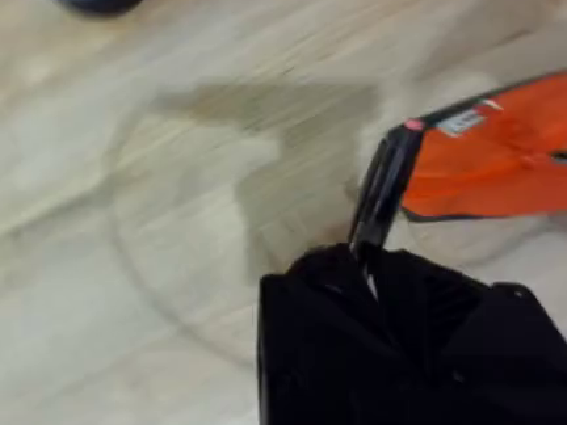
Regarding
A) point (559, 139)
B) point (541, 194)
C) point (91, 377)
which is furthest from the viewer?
point (91, 377)

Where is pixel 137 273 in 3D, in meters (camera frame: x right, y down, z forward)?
(-0.123, 0.051, 0.392)

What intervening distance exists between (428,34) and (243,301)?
0.842 feet

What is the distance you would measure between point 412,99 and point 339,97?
5.7cm

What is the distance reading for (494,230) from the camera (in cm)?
40.1

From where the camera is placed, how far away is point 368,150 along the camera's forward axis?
388 millimetres

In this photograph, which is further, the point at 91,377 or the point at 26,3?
the point at 91,377

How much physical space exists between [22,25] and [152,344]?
0.28 m

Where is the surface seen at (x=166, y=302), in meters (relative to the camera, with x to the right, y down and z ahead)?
(-0.099, 0.076, 0.396)

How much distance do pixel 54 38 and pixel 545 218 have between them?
417 mm

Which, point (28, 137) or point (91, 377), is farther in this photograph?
point (91, 377)

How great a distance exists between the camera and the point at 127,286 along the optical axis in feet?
1.29

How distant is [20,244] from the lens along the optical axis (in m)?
0.38

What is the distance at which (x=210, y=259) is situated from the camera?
1.289ft

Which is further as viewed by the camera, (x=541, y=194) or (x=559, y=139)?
(x=541, y=194)

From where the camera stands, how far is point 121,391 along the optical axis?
0.40 metres

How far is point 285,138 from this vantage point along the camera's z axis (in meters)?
0.38

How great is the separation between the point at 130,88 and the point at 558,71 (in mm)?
333

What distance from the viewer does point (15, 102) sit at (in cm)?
37.1

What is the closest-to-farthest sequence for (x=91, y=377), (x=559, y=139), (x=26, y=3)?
(x=559, y=139) < (x=26, y=3) < (x=91, y=377)

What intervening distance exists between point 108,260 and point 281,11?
0.799 feet

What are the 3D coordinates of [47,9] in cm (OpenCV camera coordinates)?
(-18.4, -15.8, 36.4)

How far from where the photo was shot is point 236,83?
37.7 centimetres
